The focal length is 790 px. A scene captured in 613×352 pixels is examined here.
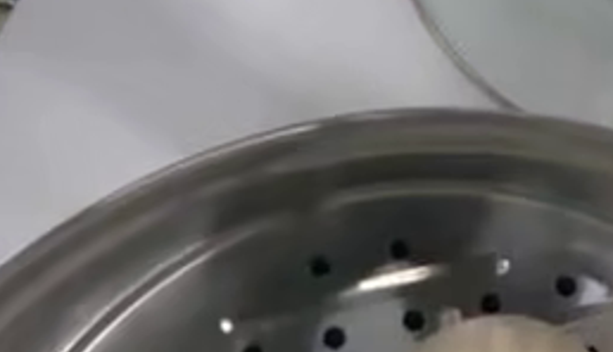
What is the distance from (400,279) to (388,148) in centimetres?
5.2

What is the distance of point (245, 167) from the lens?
0.825ft

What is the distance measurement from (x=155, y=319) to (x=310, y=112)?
0.190 metres

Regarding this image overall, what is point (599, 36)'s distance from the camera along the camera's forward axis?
1.300 feet

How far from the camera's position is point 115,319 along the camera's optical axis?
248mm

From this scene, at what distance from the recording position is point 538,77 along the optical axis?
396mm

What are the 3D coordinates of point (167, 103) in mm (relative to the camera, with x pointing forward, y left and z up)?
(415, 65, 34)

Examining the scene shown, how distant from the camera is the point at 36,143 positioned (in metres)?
0.417

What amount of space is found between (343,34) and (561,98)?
0.381 feet

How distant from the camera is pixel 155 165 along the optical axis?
0.410m

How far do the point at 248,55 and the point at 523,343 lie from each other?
0.235m

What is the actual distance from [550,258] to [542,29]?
7.38 inches

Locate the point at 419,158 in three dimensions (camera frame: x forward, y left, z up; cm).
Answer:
(23.1, -3.3, 0.5)

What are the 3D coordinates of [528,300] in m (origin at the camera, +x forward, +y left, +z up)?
(0.250, -0.073, -0.041)

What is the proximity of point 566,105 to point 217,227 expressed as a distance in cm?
22.7

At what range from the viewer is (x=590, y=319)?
0.245 metres

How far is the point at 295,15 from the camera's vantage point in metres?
0.417

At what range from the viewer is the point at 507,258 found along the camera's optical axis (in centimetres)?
25.2
